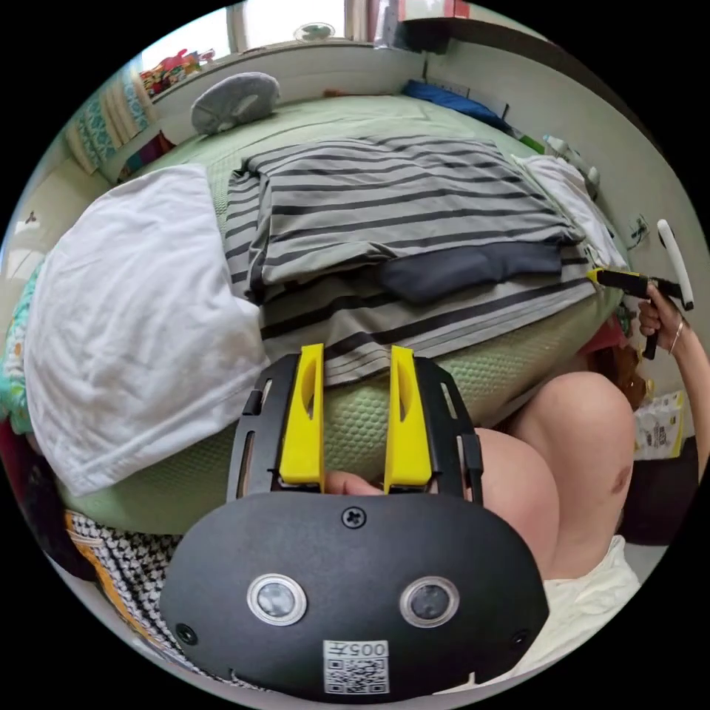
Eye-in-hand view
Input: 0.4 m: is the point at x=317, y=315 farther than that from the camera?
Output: No.
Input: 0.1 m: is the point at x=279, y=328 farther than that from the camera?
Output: Yes.
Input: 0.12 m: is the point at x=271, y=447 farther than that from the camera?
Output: No.
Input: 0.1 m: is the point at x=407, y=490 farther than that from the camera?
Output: No.
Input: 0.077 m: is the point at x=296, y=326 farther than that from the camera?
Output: Yes.
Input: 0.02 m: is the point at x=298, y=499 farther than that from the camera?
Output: Yes.
